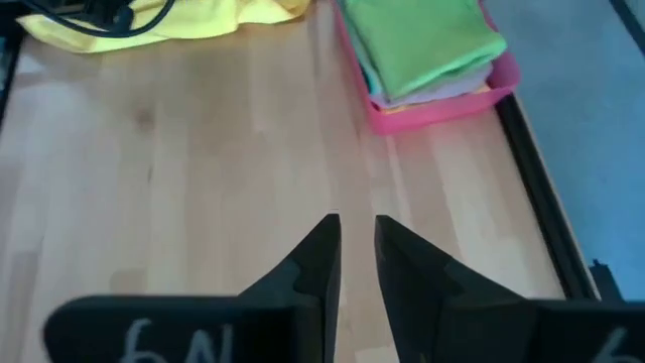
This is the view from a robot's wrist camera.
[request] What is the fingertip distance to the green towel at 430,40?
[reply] 38.3 centimeters away.
